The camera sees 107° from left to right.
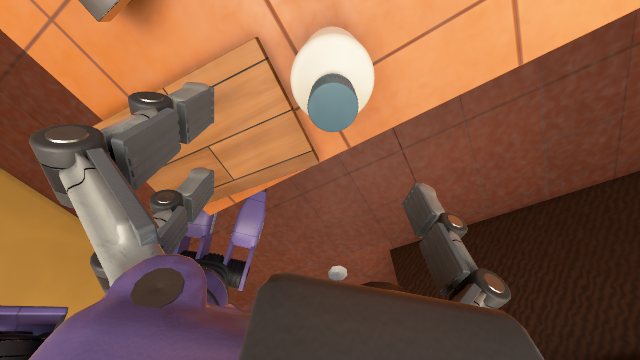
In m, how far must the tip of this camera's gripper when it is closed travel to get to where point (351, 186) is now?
1.467

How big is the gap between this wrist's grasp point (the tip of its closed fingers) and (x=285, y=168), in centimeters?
30.1

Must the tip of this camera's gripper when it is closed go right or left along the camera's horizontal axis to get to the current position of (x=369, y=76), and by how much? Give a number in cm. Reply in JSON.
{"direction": "right", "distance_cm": 5.0}

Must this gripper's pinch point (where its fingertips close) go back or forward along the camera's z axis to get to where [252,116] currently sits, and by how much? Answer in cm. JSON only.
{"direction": "forward", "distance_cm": 23.7}

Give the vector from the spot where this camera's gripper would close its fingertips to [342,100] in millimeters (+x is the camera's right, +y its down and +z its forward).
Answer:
(19, -52, 18)

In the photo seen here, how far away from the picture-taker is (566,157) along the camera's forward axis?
4.677ft

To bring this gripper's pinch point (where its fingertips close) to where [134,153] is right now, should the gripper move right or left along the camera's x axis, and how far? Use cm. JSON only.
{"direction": "left", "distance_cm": 5.8}

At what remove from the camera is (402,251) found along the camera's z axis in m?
1.889

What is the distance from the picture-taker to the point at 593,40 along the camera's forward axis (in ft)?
3.556

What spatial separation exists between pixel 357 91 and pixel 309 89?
0.147 feet

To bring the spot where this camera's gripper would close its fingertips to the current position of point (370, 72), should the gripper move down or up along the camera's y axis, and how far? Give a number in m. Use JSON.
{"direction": "up", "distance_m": 0.097}

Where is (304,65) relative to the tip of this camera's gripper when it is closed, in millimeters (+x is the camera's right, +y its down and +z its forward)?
(-12, -100, 65)

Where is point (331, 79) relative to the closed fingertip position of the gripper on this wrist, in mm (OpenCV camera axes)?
(11, -68, 19)

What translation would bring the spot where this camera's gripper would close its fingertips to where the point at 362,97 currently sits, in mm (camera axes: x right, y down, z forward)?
(44, -75, 79)

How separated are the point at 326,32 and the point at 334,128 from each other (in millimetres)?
116

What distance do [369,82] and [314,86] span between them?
0.239 ft

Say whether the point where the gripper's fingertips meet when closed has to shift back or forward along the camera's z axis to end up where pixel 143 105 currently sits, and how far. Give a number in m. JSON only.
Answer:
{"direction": "back", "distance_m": 0.064}

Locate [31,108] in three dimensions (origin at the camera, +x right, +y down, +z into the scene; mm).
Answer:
(-1654, -410, 1364)

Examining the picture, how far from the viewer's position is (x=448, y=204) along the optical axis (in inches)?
65.55

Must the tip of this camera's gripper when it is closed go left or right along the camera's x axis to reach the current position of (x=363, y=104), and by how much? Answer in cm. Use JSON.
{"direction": "right", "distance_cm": 4.7}
